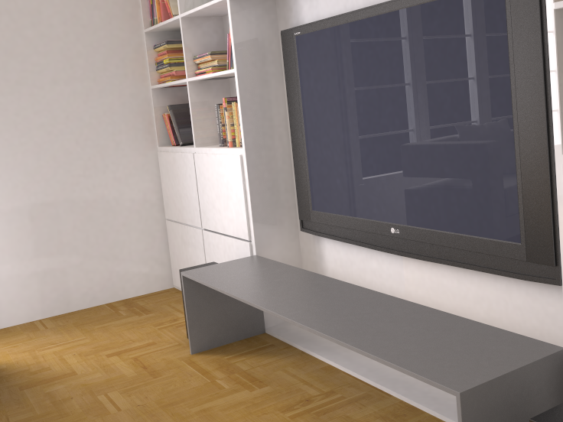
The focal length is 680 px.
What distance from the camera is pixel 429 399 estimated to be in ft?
8.92

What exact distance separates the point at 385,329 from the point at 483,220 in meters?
0.56

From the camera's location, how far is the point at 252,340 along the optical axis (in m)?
3.67

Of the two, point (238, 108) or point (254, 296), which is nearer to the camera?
point (254, 296)

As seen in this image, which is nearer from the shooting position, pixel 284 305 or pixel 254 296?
pixel 284 305

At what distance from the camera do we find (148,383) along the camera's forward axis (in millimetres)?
3253

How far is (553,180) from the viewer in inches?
86.4

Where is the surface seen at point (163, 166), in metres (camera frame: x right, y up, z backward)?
(-0.82, 0.31, -4.72)

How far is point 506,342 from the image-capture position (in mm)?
2113

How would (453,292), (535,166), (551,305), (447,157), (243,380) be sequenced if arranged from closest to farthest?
(535,166), (551,305), (447,157), (453,292), (243,380)

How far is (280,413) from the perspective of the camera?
2.79m

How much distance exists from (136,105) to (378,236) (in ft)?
7.59

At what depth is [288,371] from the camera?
10.5 feet

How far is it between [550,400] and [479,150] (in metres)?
0.90

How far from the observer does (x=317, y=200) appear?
347 centimetres

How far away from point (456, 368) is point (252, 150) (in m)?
1.97

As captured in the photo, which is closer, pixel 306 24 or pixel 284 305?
pixel 284 305

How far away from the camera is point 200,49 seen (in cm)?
417

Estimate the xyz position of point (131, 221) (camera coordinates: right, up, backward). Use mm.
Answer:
(-1039, -69, -4750)

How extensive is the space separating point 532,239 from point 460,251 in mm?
383

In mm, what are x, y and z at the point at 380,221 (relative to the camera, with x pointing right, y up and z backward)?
(444, -46, -3031)

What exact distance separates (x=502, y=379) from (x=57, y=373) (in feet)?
7.88

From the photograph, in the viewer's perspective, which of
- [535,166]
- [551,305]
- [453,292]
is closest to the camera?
[535,166]
